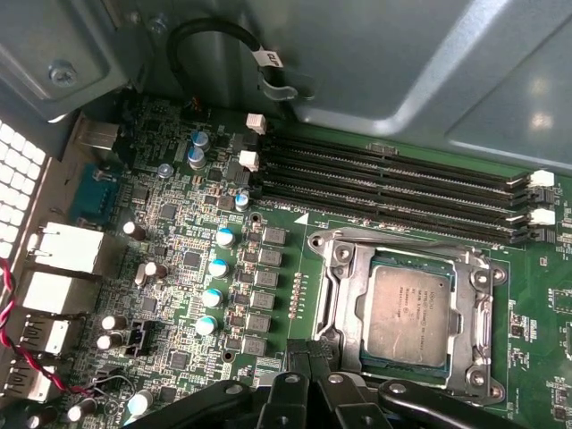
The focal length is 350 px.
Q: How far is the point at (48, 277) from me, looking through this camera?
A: approximately 13.6 centimetres
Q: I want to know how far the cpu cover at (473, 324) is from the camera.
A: approximately 16.6 centimetres
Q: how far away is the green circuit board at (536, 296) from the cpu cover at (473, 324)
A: approximately 4.2 centimetres
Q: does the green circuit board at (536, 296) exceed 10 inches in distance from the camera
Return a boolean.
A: false
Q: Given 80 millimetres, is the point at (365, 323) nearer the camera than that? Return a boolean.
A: false
